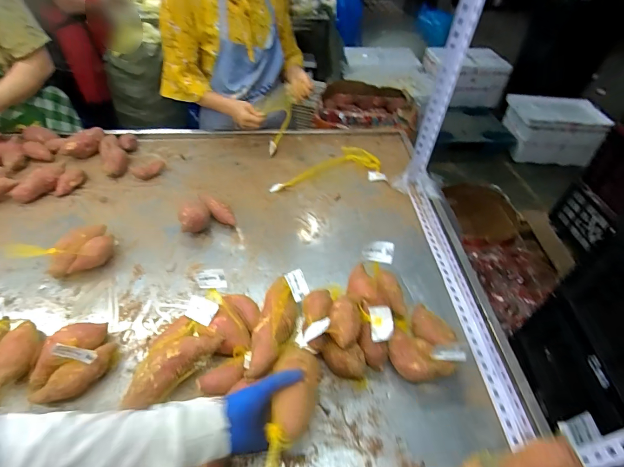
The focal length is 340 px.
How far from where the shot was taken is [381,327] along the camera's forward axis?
0.574m

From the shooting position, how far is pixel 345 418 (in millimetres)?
552

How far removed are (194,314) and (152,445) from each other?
0.862 ft

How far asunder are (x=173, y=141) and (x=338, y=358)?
2.866ft

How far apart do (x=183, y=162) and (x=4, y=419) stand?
2.659 feet

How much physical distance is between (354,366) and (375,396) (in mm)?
68

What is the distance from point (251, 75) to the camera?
994 mm

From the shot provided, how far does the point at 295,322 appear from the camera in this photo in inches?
24.29

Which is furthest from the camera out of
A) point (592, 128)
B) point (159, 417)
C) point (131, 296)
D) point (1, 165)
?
point (592, 128)

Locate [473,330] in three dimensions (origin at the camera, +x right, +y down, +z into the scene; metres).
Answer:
(0.313, 0.188, 0.658)

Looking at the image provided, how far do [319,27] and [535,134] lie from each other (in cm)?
152.4

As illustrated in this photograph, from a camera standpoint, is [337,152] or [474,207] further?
[474,207]

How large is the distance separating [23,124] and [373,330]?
1.200m

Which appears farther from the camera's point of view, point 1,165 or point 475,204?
point 475,204

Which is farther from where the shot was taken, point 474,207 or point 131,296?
point 474,207

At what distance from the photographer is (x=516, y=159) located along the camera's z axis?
7.508ft

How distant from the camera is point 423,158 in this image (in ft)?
2.924

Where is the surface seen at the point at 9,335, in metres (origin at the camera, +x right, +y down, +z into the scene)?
(-0.519, 0.176, 0.580)

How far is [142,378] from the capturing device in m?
0.530

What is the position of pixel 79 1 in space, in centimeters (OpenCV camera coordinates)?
(-115.8, -115.8, 168.3)

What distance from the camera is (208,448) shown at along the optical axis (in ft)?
1.243

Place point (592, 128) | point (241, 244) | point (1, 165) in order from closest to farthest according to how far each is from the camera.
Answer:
1. point (241, 244)
2. point (1, 165)
3. point (592, 128)

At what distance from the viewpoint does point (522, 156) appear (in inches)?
88.87
